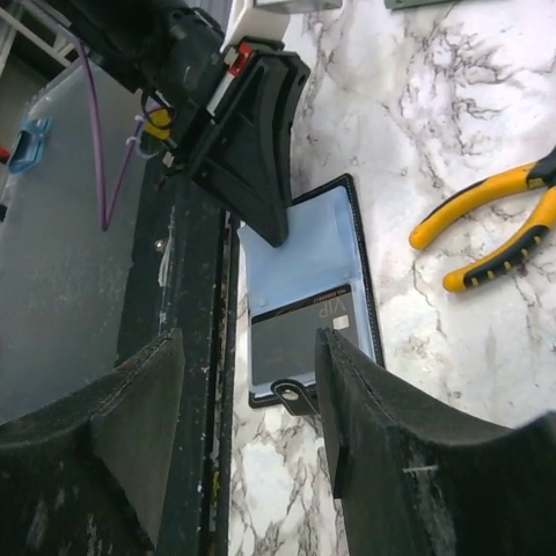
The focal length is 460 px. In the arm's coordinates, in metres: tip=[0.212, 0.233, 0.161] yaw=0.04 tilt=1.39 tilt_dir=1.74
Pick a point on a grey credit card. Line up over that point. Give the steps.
Grey credit card: pixel (282, 333)
Going straight down, the gripper lands at: (410, 414)
Gap right in the image ≈ -0.081 m
Gap up in the image ≈ 0.065 m
Image right, in the arm's axes = (cos(yaw), sin(yaw)) = (cos(0.04), sin(0.04)) = (0.999, 0.040)
Image up, in the arm's axes = (-sin(yaw), cos(yaw)) = (-0.040, 0.999)
Move = gap right * image right + gap up * image up = -0.081 * (0.999, 0.040) + 0.065 * (-0.040, 0.999) = (-0.084, 0.062) m
Target = tip + move = (0.212, 0.233) + (-0.084, 0.062) = (0.128, 0.295) m
Length of the move = sqrt((-0.084)^2 + 0.062^2) = 0.104 m
Lined up to begin with (within 0.02 m)? 0.104 >= 0.02, so no
